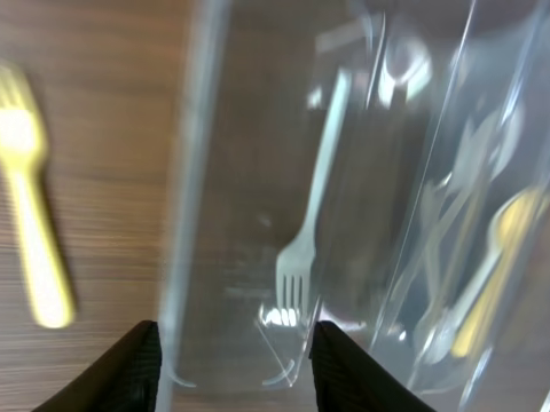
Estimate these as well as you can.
### gripper pushed 6.9 cm where it points... still short of the white fork at (297, 256)?
Yes

### side-to-side offset of the white fork at (297, 256) from fingertips
Answer in a sentence.
The side-to-side move that centers the gripper on the white fork at (297, 256) is 4.0 cm to the right.

